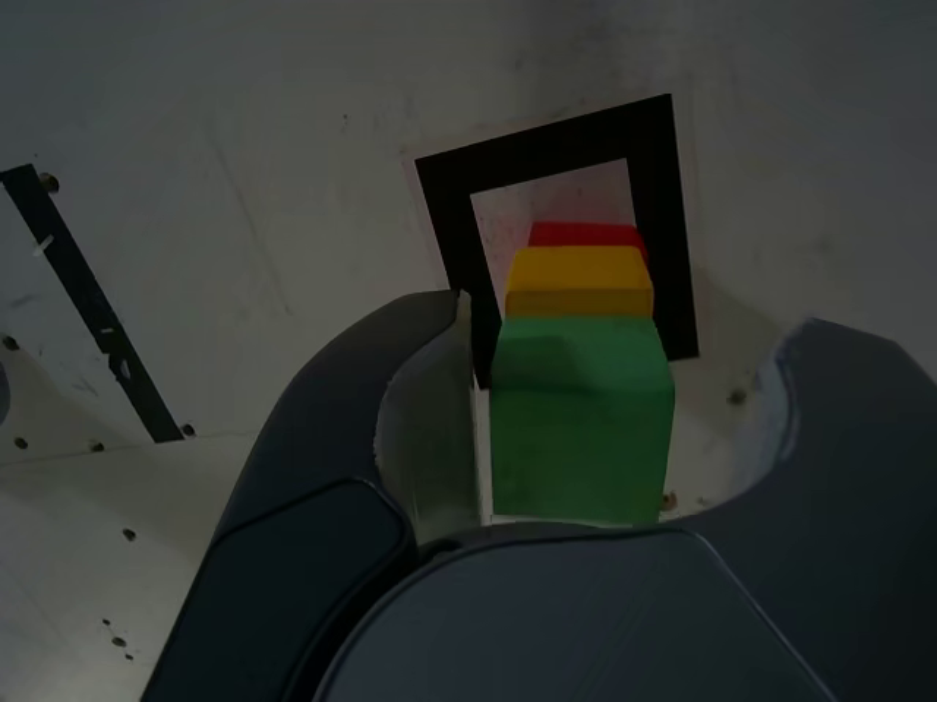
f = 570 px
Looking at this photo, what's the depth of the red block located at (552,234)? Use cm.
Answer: 22.4
